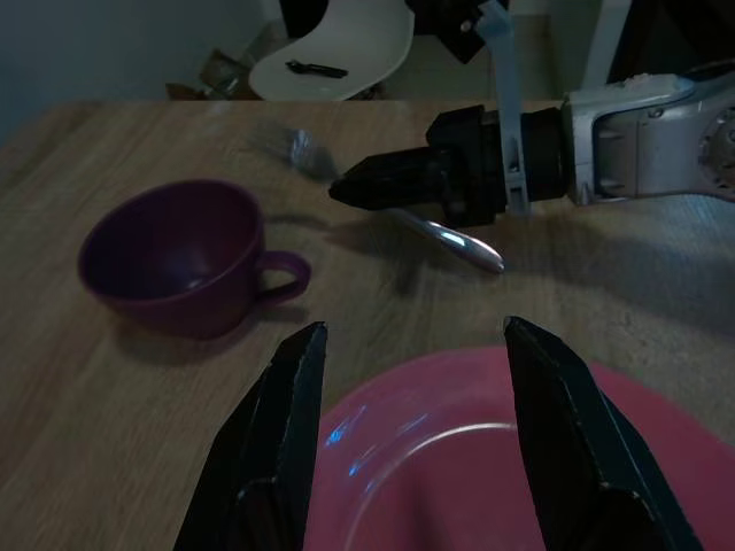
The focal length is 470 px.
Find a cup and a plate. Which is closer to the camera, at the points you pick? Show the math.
Cup: pixel (177, 258), depth ≈ 31.4 cm
Plate: pixel (419, 471), depth ≈ 22.8 cm
Compare the depths: 22.8 < 31.4
Closer to the camera: plate
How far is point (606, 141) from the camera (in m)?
0.24
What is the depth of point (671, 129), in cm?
22.3
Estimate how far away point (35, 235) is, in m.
0.39
